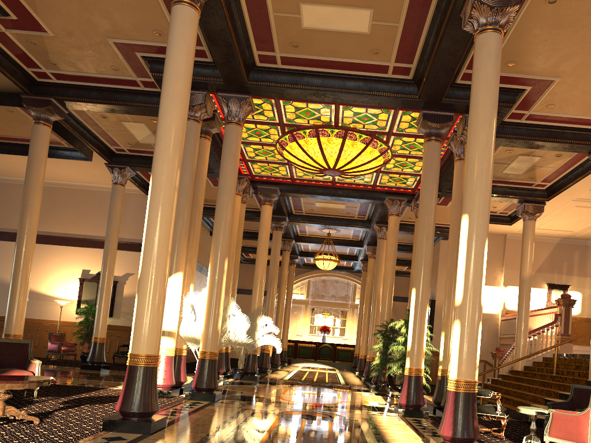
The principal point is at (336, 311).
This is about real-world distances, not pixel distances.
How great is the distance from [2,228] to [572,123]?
18446 mm

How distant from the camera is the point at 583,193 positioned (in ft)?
48.9

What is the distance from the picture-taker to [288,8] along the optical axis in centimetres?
755

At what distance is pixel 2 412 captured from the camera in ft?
18.9

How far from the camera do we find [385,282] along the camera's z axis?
15.3 m

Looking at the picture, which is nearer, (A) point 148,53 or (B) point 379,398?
(A) point 148,53

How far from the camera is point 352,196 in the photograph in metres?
15.8

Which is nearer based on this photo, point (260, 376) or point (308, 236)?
point (260, 376)

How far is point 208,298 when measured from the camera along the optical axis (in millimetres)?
9516

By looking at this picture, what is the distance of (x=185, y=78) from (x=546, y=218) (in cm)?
1480

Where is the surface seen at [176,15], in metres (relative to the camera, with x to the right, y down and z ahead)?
(-2.05, -3.72, 6.32)

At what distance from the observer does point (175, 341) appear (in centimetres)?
958

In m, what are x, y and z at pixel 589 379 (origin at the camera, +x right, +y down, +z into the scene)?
(5.36, 1.43, 10.52)

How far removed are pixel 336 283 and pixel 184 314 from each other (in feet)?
71.6

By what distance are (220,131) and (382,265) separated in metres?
9.14

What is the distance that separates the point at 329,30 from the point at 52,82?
624 centimetres

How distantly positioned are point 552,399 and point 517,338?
4.73 metres

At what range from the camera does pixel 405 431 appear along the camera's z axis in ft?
25.0

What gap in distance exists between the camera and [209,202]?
18808mm

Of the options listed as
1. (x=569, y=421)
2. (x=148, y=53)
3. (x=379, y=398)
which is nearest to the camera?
(x=569, y=421)

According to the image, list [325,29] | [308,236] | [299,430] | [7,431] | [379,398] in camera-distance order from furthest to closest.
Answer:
[308,236], [379,398], [325,29], [299,430], [7,431]

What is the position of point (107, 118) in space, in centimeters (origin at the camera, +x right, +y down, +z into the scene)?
(-553, -461, 1202)

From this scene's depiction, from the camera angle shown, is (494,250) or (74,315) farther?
(494,250)
